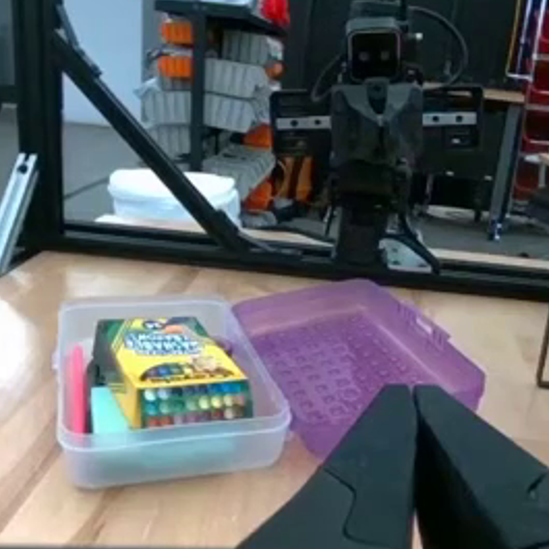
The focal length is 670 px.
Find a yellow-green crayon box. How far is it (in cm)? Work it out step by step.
Location: (177, 382)
Edges: (100, 376), (234, 364)
Apparent size = sqrt((234 - 100)^2 + (376 - 364)^2) = 135 px
Actual size: about 8.7 cm
Depth = focal length * actual size / apparent size = 670 * 8.7 / 135 = 43.2 cm
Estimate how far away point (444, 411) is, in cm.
9.3
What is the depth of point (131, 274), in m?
0.700
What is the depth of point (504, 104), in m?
3.703
